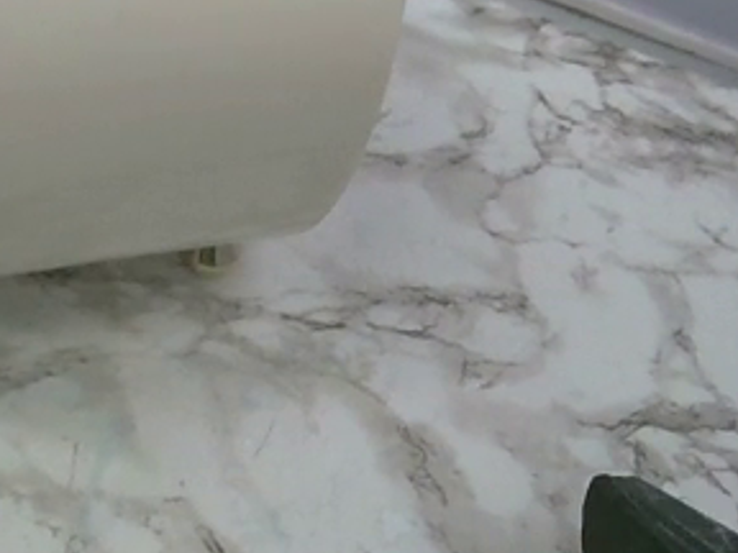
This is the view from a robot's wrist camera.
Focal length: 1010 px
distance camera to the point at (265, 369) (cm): 45.6
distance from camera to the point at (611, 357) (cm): 50.9
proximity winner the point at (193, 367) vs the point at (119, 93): point at (119, 93)
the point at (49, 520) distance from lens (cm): 40.0
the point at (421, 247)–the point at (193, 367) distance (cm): 13.2
